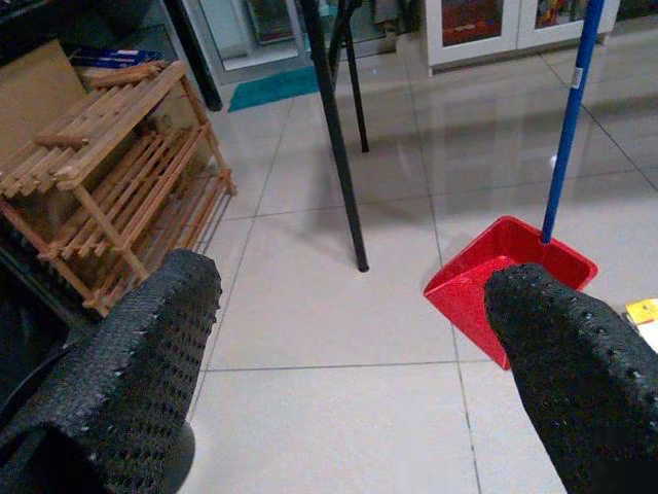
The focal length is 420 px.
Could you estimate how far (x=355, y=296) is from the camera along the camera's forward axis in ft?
3.357

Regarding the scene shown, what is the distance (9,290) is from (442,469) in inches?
40.83

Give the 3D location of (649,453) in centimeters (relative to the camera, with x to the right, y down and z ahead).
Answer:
(4.4, 2.9, 5.6)

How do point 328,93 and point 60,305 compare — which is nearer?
point 328,93

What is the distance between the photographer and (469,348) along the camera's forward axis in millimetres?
861

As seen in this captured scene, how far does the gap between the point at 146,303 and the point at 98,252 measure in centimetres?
99.1

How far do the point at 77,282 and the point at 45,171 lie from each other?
320 mm

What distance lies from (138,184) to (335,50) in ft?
2.205

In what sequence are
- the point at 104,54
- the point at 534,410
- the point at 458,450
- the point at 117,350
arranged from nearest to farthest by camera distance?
the point at 117,350 → the point at 534,410 → the point at 458,450 → the point at 104,54

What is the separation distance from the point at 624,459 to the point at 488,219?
3.699ft

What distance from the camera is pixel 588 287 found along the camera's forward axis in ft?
2.957

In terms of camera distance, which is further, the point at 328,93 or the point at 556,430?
the point at 328,93

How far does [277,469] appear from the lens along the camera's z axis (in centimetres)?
77.8

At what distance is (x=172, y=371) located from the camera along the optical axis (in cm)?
7.1

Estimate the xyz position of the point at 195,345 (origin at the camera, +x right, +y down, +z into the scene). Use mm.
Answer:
(-27, 21, 84)

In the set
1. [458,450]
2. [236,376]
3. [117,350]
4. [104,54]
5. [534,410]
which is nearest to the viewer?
[117,350]

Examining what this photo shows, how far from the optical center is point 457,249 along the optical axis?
106.5cm

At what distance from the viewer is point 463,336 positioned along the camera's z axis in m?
0.884

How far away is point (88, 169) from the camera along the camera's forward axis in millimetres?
843

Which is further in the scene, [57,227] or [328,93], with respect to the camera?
[57,227]

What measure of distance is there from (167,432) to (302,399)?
2.787ft

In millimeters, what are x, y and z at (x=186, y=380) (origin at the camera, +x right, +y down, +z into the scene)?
(-28, 28, 81)

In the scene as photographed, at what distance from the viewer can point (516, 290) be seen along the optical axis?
0.089m
